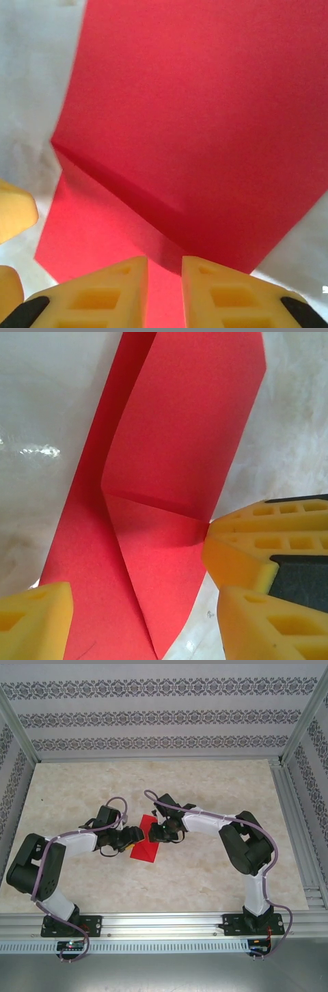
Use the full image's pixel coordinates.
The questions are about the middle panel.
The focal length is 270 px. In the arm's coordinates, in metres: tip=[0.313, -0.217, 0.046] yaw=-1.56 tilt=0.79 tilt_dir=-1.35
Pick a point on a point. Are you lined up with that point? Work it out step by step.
Point: pixel (162, 536)
Going straight down, the gripper lands at: (96, 563)
Offset right in the picture ≈ 0.040 m
Offset up in the picture ≈ 0.001 m
Picture right, in the arm's axes = (cos(yaw), sin(yaw)) = (cos(-1.56), sin(-1.56)) = (0.011, -1.000)
Picture up, in the arm's axes = (-sin(yaw), cos(yaw)) = (1.000, 0.011)
Move = offset right * picture right + offset up * picture up = 0.040 * (0.011, -1.000) + 0.001 * (1.000, 0.011) = (0.001, -0.040) m
Goal = tip + move = (0.313, -0.217) + (0.001, -0.040) = (0.314, -0.257) m
Length of the move = sqrt(0.001^2 + (-0.040)^2) = 0.040 m
Lined up (within 0.02 m)? 0.040 >= 0.02, so no
